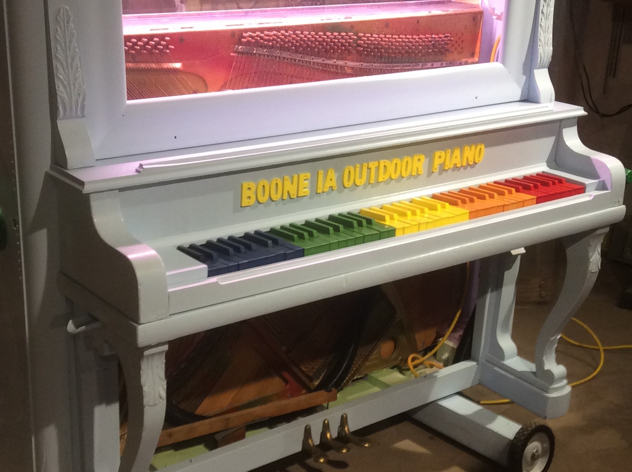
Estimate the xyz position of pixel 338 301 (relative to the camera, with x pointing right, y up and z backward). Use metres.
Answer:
(0.07, -0.19, -2.71)

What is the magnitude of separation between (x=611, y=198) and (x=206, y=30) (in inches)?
46.2

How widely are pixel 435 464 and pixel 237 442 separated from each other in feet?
2.21

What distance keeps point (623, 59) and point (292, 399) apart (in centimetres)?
262

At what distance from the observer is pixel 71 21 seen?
5.62 ft

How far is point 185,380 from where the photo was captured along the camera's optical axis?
243cm

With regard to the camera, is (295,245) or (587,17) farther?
(587,17)

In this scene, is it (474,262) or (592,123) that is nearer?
(474,262)

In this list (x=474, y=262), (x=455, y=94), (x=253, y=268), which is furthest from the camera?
(x=474, y=262)

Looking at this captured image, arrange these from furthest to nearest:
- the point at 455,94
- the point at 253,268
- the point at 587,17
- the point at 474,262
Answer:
the point at 587,17 → the point at 474,262 → the point at 455,94 → the point at 253,268

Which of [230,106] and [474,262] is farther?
[474,262]

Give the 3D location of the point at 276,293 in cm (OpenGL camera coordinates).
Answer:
(-8, -11, -182)

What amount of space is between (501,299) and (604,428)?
1.84 feet

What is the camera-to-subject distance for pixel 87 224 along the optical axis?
1.74 metres

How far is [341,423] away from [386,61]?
1.01 metres

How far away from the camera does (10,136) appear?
180cm

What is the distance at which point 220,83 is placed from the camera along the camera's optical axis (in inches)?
80.9

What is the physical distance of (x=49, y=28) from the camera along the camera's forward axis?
1.70m

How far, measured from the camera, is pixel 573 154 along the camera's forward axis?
2534 mm

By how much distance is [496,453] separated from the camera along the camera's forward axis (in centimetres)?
270

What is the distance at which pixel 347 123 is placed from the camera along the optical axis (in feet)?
7.21

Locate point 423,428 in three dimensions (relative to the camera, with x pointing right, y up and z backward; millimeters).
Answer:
(344, -621, -2958)

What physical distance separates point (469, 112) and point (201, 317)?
1056mm
